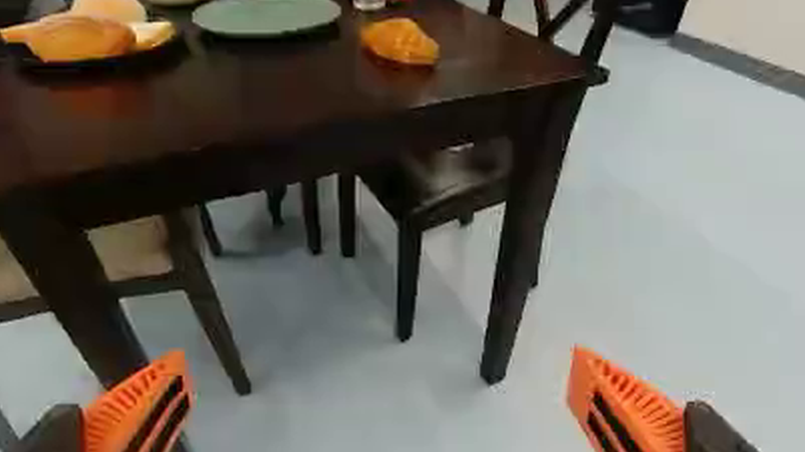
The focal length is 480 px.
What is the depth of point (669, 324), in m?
1.243
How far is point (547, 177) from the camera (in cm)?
79.8
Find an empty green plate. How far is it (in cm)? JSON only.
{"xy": [265, 17], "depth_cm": 83.5}
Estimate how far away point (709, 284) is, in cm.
136.3
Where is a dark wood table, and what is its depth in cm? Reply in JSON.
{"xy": [292, 127], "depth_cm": 53.6}
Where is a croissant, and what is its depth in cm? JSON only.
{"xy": [400, 41], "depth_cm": 66.3}
